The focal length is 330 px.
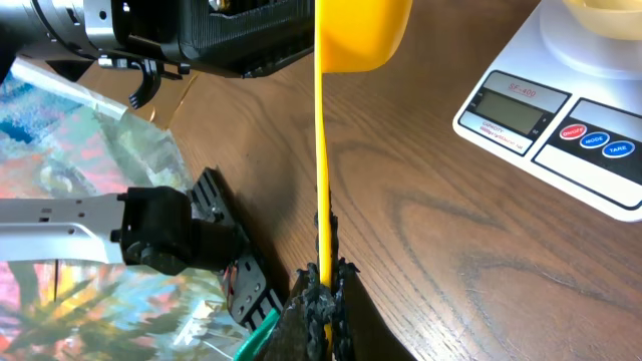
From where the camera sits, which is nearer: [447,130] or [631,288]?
[631,288]

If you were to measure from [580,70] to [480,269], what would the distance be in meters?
0.166

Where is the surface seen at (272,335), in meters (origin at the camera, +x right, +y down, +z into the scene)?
(-0.009, 0.032, 0.066)

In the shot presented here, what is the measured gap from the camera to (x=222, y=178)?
1.909ft

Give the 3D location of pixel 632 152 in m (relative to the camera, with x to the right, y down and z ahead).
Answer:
(0.201, -0.016, 0.206)

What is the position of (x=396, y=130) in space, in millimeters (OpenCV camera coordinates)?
(87, -53, 360)

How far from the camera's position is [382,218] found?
0.336 meters

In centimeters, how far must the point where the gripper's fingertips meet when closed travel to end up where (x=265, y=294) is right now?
30.5

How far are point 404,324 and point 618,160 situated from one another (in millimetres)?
199

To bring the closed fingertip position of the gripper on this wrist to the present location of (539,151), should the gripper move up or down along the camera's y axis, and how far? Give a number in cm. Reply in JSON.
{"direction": "up", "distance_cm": 5.5}

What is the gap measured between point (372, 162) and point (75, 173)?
0.820 m

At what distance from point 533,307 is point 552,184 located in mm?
90

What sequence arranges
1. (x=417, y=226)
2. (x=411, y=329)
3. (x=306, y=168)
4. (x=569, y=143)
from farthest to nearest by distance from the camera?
1. (x=306, y=168)
2. (x=417, y=226)
3. (x=411, y=329)
4. (x=569, y=143)

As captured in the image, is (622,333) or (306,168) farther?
(306,168)

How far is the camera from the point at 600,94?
225mm

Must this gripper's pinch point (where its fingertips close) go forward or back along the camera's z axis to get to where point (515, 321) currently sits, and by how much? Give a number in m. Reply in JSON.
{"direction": "forward", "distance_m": 0.138}

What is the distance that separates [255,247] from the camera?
43.2 cm

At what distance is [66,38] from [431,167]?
0.289m

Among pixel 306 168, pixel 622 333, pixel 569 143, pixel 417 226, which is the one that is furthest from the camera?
pixel 306 168

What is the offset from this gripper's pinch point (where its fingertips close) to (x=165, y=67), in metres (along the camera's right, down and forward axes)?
(-0.079, -0.092, 0.073)

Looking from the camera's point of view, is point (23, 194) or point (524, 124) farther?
point (23, 194)

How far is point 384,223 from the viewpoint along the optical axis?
13.06 inches

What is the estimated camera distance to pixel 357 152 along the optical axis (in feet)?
1.271

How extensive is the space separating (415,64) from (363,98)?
0.073m

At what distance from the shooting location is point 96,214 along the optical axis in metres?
0.325

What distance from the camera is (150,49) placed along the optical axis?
130 millimetres

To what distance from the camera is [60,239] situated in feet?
0.999
